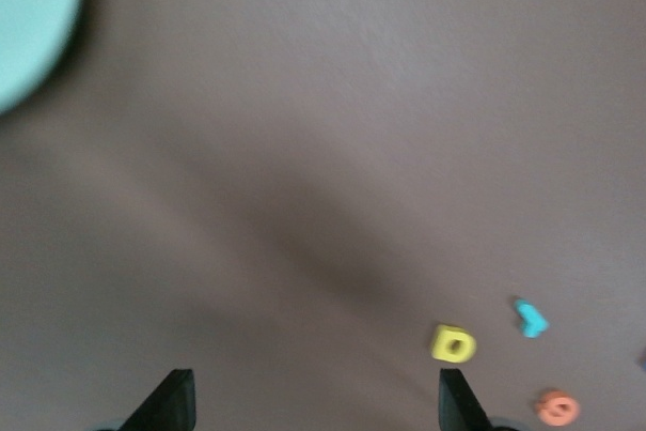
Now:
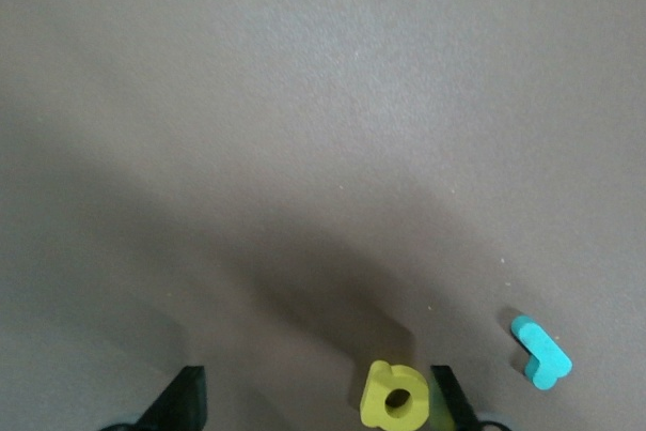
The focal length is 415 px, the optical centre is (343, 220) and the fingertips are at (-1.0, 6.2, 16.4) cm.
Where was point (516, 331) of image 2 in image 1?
[516, 308]
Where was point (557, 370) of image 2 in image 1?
[541, 327]
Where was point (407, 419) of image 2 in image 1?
[460, 355]
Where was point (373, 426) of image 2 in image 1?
[439, 358]
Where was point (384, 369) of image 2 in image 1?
[446, 328]
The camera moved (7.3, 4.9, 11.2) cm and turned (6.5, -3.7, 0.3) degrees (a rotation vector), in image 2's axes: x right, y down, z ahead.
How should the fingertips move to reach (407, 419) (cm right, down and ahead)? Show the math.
In image 1: (460, 355)
Lens distortion: small
Corrected for the turn = (460, 355) rotated by (-6.5, 3.7, -0.3) degrees = (497, 412)
Disparity in x = 497 - 407 = 90 px
Pixels from centre = 497 - 343 = 154 px
Depth = (focal length * move right - pixels from centre * move ahead) / disparity = (415 * 7.3 - 154 * 11.2) / 90 = (3029.5 - 1724.8) / 90 = 1304.7 / 90 = 14.5 cm
Right of the camera = (x - centre x) * depth / focal length = (407 - 343) * 14.5 / 415 = 2.2 cm
Down from the camera = (y - centre y) * depth / focal length = (419 - 220) * 14.5 / 415 = 7.0 cm
From the fingertips = (right, down, depth) - fingertips = (2.2, 7.0, 14.5) - (-1.0, 6.2, 16.4) = (3.2, 0.8, -1.9) cm
Between the fingers? maybe
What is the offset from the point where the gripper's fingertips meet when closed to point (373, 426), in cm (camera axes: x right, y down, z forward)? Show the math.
In image 1: (439, 358)
Lens distortion: small
Corrected for the turn = (439, 358) rotated by (-6.5, 3.7, -0.3) degrees = (474, 415)
Disparity in x = 474 - 373 = 101 px
Pixels from centre = 474 - 343 = 131 px
Depth = (focal length * move right - pixels from centre * move ahead) / disparity = (415 * 7.3 - 131 * 11.2) / 101 = (3029.5 - 1467.2) / 101 = 1562.3 / 101 = 15.5 cm
Right of the camera = (x - centre x) * depth / focal length = (373 - 343) * 15.5 / 415 = 1.1 cm
Down from the camera = (y - centre y) * depth / focal length = (426 - 220) * 15.5 / 415 = 7.7 cm
From the fingertips = (right, down, depth) - fingertips = (1.1, 7.7, 15.5) - (-1.0, 6.2, 16.4) = (2.1, 1.5, -0.9) cm
Between the fingers? maybe
